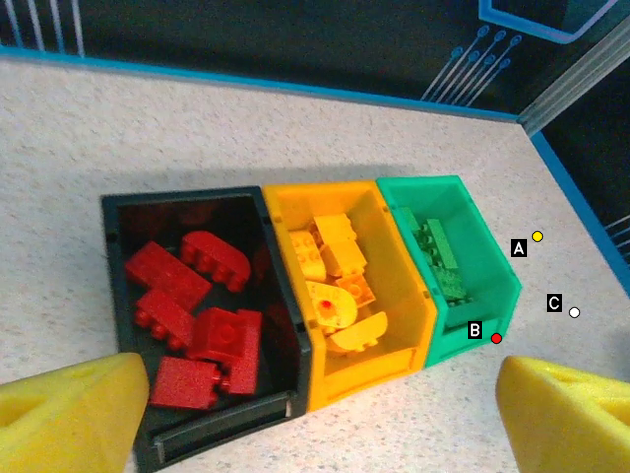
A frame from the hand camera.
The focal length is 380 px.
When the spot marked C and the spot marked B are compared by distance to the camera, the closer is the spot marked B.
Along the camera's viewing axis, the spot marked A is 22.7 inches out.
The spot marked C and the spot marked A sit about 4.7 inches from each other.
